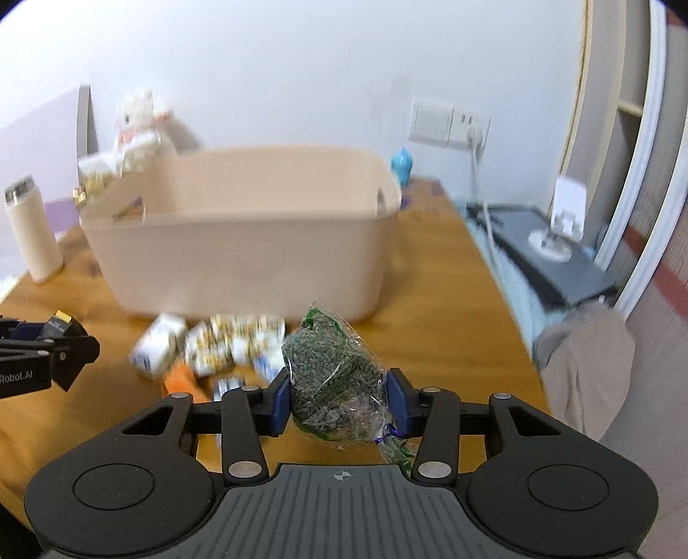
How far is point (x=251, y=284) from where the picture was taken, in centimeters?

25.2 cm

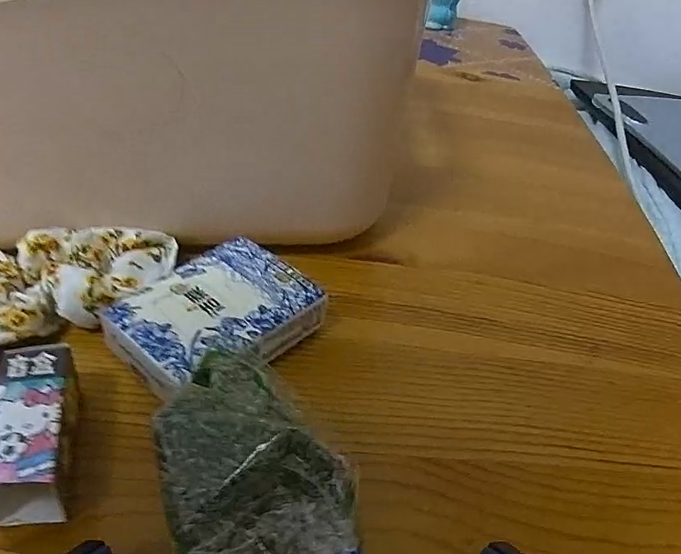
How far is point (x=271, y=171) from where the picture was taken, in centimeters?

22.7 cm

